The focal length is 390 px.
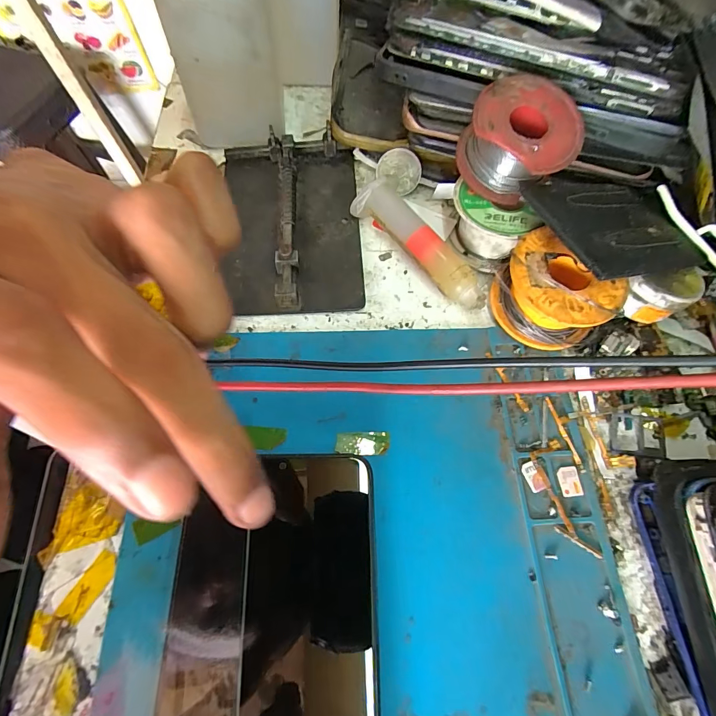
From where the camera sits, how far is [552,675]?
0.467 ft

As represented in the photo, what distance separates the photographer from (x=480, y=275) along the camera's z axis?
21.5 centimetres

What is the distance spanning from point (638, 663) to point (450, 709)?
0.241ft

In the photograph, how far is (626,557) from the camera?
0.16m

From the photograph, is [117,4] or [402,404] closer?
[402,404]

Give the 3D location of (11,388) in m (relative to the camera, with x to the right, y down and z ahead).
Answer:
(-0.056, 0.005, 0.062)

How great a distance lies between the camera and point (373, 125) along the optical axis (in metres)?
0.24

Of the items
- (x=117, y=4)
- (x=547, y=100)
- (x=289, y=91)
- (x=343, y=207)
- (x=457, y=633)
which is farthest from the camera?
(x=117, y=4)

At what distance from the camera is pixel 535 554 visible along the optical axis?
0.16 metres

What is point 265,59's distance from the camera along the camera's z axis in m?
0.20

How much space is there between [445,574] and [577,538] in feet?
0.19

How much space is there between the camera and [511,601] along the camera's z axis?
0.498 feet

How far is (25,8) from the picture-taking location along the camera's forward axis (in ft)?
3.27

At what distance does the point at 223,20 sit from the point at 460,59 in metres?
0.12

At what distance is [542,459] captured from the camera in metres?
0.17

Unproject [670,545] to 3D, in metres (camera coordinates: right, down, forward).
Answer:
(0.128, 0.077, 0.159)

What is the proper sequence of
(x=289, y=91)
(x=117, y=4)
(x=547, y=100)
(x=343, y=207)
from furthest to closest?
(x=117, y=4) > (x=289, y=91) > (x=343, y=207) > (x=547, y=100)

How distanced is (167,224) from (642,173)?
0.24 metres

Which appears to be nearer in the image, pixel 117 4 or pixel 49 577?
pixel 49 577

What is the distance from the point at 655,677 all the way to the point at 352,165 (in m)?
0.28

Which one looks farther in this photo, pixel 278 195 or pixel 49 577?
pixel 278 195

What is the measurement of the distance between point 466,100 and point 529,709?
0.27m

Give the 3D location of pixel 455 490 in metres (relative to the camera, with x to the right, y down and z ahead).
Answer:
(0.043, 0.058, 0.170)
